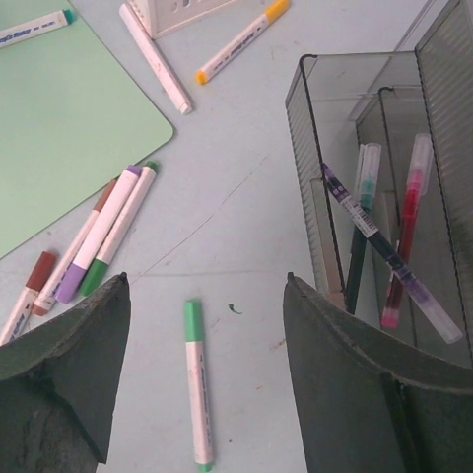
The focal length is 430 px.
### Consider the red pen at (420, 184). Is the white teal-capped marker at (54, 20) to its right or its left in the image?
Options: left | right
left

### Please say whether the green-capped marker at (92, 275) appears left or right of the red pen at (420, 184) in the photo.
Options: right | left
left

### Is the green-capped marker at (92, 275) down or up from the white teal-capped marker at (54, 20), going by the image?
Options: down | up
down

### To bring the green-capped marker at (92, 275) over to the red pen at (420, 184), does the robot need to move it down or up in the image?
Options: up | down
up

